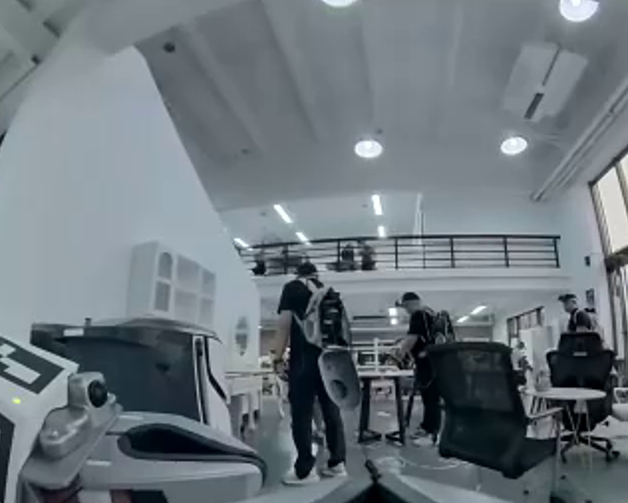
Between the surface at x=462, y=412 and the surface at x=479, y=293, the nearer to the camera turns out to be the surface at x=462, y=412.
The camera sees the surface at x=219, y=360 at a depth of 1.48 meters.
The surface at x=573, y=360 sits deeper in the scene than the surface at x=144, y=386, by 0.54 meters.
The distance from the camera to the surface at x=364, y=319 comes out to 6.93 meters.
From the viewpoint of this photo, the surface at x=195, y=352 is 1.30 meters away.
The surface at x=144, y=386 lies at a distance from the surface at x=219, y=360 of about 0.48 meters.
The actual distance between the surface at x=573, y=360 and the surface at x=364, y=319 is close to 5.48 meters.
